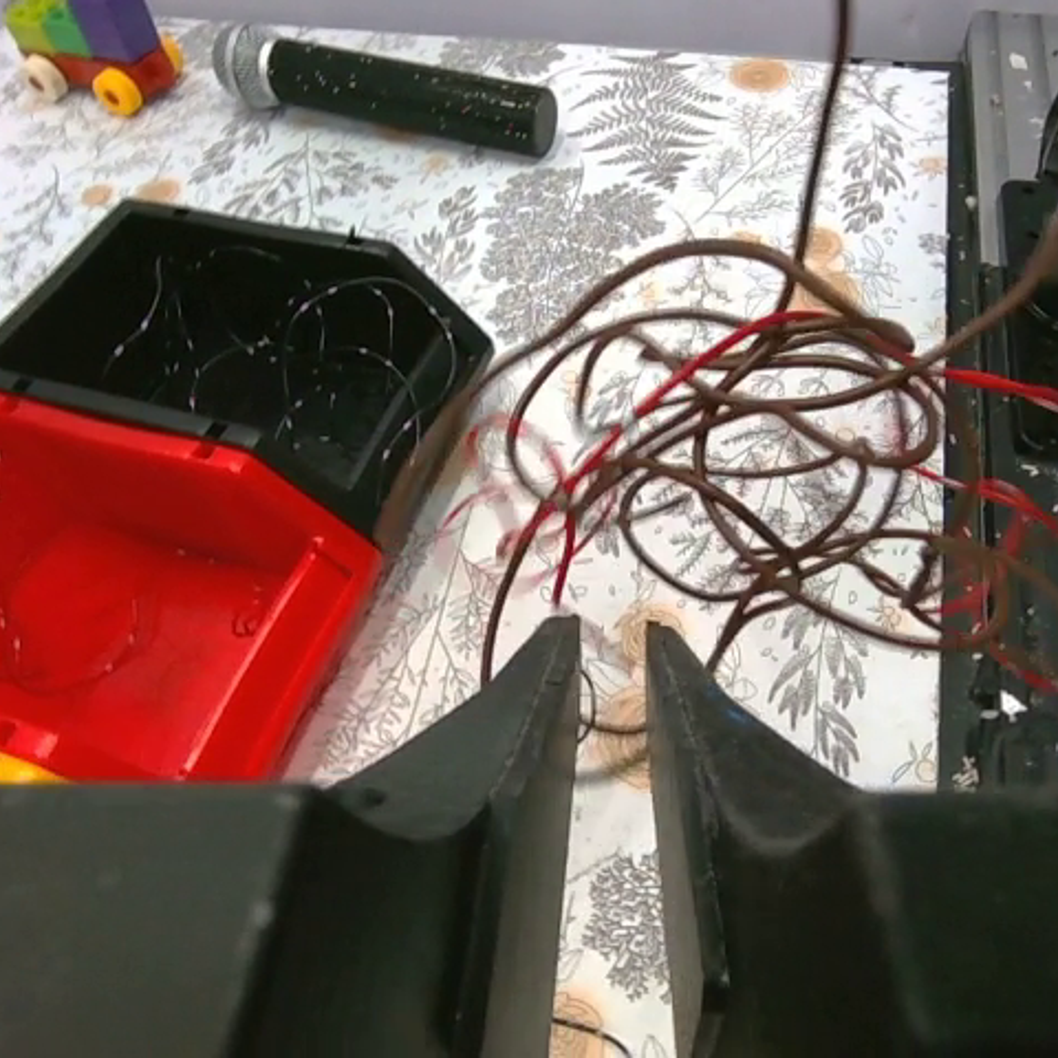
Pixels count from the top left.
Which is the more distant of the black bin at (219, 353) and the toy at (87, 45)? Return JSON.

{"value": "toy"}

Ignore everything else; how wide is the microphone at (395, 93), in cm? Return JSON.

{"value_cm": 4.1}

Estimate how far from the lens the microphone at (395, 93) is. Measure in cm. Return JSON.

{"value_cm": 52.9}

